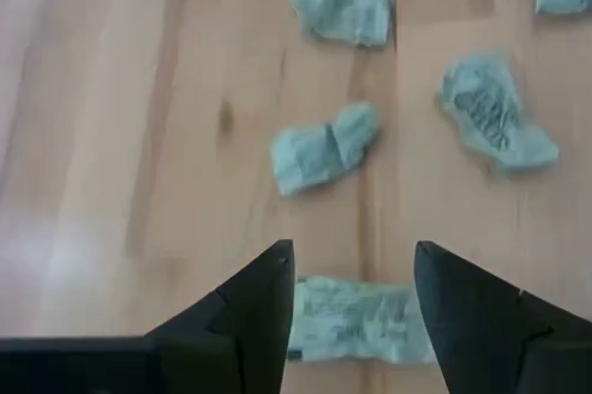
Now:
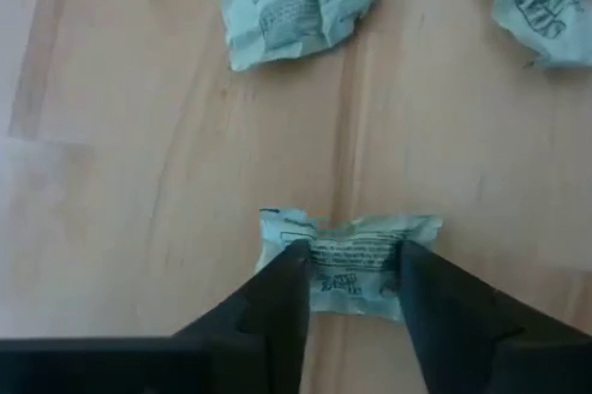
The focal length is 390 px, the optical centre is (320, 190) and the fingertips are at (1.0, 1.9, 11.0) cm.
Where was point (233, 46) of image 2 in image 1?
[279, 178]
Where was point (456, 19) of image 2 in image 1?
[435, 142]
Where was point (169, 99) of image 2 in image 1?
[236, 217]
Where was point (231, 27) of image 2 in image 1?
[276, 164]
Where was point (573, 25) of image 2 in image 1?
[515, 140]
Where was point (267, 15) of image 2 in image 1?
[301, 154]
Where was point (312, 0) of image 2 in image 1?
[332, 141]
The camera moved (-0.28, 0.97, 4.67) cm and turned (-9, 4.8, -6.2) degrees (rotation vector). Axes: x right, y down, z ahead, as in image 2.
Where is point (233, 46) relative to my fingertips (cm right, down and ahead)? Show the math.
Match in image 1: (279, 178)
Lens distortion: small
With the camera's turn undone = (279, 178) rotated by (9, -4.8, 6.2) degrees = (249, 109)
Parallax in y = 109 - 46 = 63 px
Pixels from centre = 109 - 190 = -81 px
Depth = (focal length * move down - pixels from centre * move ahead) / parallax = (390 * 0.97 - (-81) * 4.67) / 63 = (378.3 - (-378.27)) / 63 = 756.57 / 63 = 12.0 cm
Right of the camera = (x - centre x) * depth / focal length = (233 - 320) * 12.0 / 390 = -2.7 cm
Down from the camera = (y - centre y) * depth / focal length = (46 - 190) * 12.0 / 390 = -4.4 cm
Offset = (right, down, depth) - fingertips = (-2.7, -4.4, 12.0) - (1.0, 1.9, 11.0) = (-3.7, -6.3, 1.0) cm
Between the fingers? no
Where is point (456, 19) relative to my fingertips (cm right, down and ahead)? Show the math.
Match in image 1: (435, 142)
Lens distortion: small
With the camera's turn undone = (435, 142) rotated by (9, -4.8, 6.2) degrees = (411, 91)
Parallax in y = 91 - 19 = 72 px
Pixels from centre = 91 - 190 = -99 px
Depth = (focal length * move down - pixels from centre * move ahead) / parallax = (390 * 0.97 - (-99) * 4.67) / 72 = (378.3 - (-462.33)) / 72 = 840.63 / 72 = 11.7 cm
Right of the camera = (x - centre x) * depth / focal length = (456 - 320) * 11.7 / 390 = 4.1 cm
Down from the camera = (y - centre y) * depth / focal length = (19 - 190) * 11.7 / 390 = -5.1 cm
Offset = (right, down, depth) - fingertips = (4.1, -5.1, 11.7) - (1.0, 1.9, 11.0) = (3.1, -7.0, 0.7) cm
Between the fingers? no
